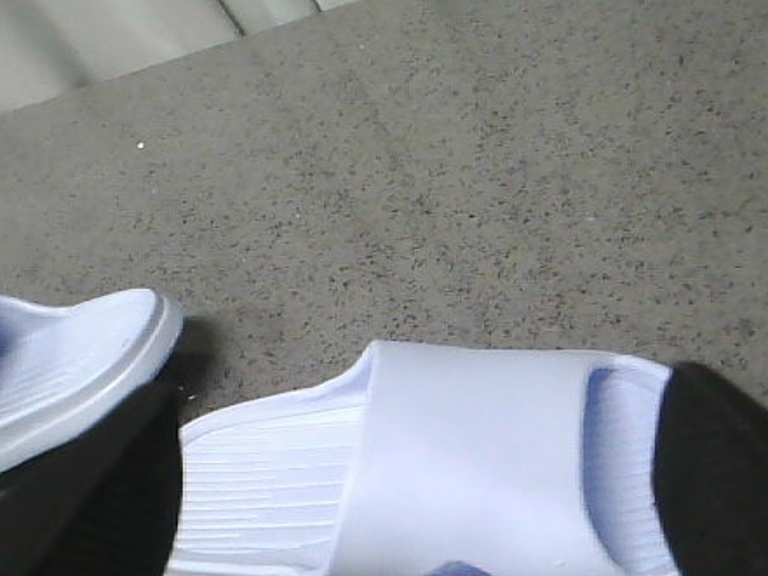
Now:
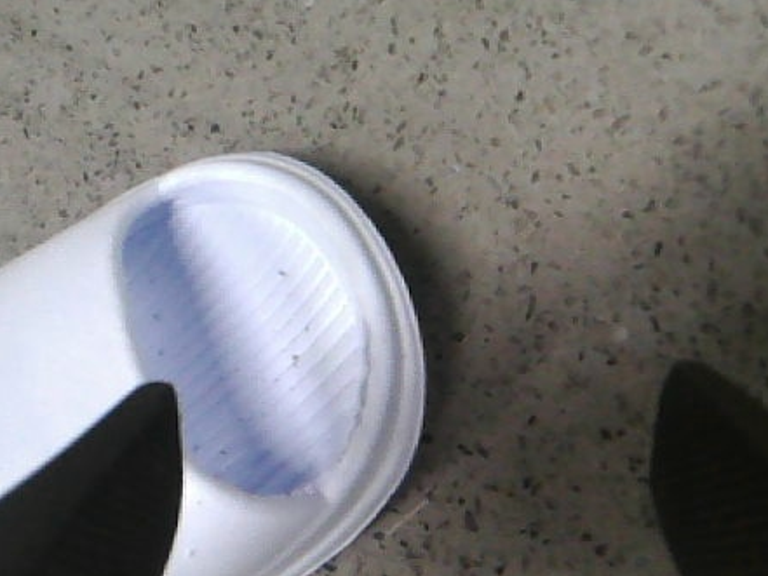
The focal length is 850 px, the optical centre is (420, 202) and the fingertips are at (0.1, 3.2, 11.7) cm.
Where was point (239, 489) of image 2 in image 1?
[605, 548]
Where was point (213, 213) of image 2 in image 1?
[635, 390]
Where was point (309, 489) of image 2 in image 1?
out of view
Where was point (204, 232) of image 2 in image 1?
[625, 399]
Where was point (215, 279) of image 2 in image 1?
[619, 424]
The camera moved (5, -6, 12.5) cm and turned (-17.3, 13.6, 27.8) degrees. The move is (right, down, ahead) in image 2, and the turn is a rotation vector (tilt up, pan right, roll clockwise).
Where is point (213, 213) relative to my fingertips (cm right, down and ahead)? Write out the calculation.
Match in image 1: (635, 390)
Lens distortion: small
Without the rotation = (635, 390) rotated by (17.3, -13.6, -27.8) degrees = (434, 67)
Parallax in x = 434 - 213 = 221 px
Pixels from centre = 434 - 420 = 14 px
Depth = (focal length × move right - pixels from centre × move ahead) / parallax = (850 × 5 - 14 × 12.5) / 221 = (4250 - 175) / 221 = 4075 / 221 = 18.4 cm
Right of the camera = (x - centre x) × depth / focal length = (213 - 420) × 18.4 / 850 = -4.5 cm
Down from the camera = (y - centre y) × depth / focal length = (213 - 202) × 18.4 / 850 = 0.2 cm
From the fingertips = (right, down, depth) - fingertips = (-4.5, 0.2, 18.4) - (0.1, 3.2, 11.7) = (-4.6, -3.0, 6.7) cm
Would closing now pinch that exact spot? no
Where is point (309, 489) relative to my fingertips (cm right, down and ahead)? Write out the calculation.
Match in image 1: out of view, so can't triangulate
Estimated depth ≈ 16.1 cm
Right of the camera = (x - centre x) × depth / focal length = (309 - 420) × 16.1 / 850 = -2.1 cm
Down from the camera = (y - centre y) × depth / focal length = (489 - 202) × 16.1 / 850 = 5.4 cm
From the fingertips = (right, down, depth) - fingertips = (-2.1, 5.4, 16.1) - (0.1, 3.2, 11.7) = (-2.2, 2.2, 4.4) cm
Would closing now pinch that exact spot? no
